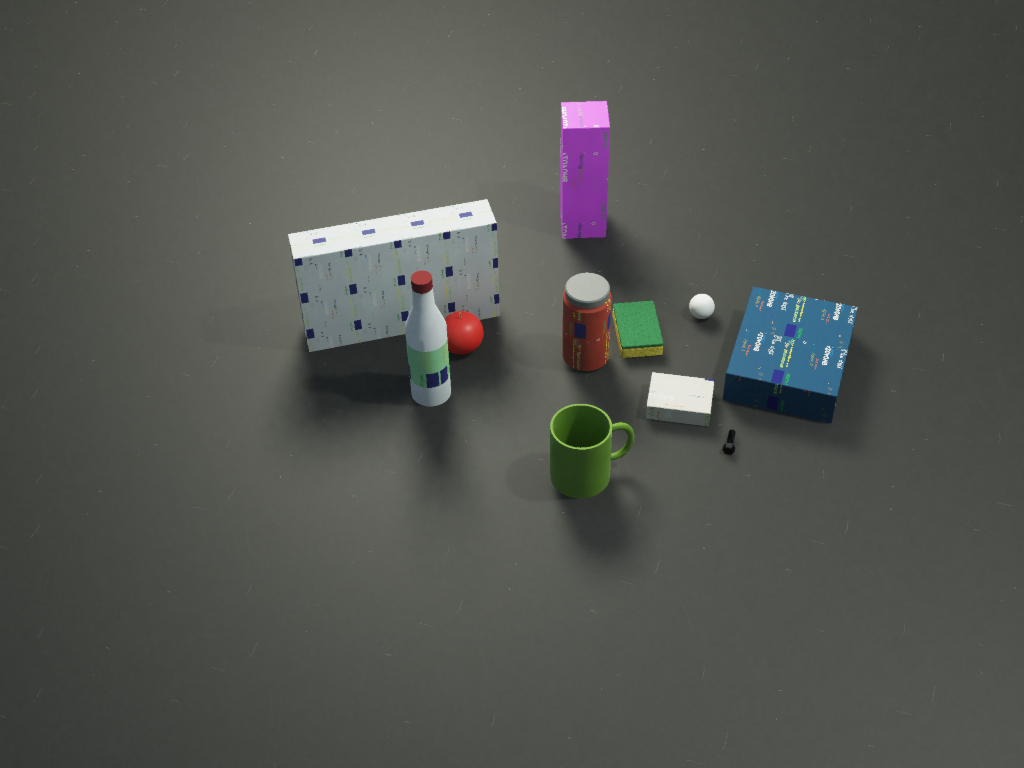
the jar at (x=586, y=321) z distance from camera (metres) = 2.10
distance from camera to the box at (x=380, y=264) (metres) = 2.13
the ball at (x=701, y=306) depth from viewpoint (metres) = 2.23
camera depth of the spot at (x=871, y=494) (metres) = 2.00
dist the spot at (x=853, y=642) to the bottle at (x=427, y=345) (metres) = 0.71
